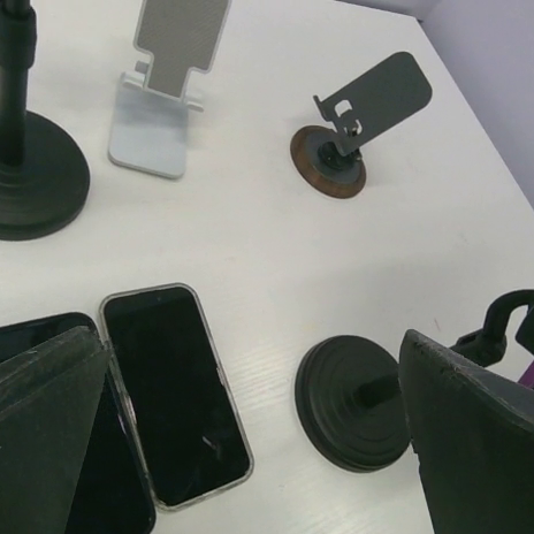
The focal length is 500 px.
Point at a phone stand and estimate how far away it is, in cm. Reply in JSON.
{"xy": [388, 92], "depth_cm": 46.6}
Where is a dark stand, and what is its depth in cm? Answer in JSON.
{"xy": [1, 161], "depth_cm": 34.9}
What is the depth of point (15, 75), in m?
0.28
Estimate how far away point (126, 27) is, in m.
0.50
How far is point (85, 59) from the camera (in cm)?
45.5
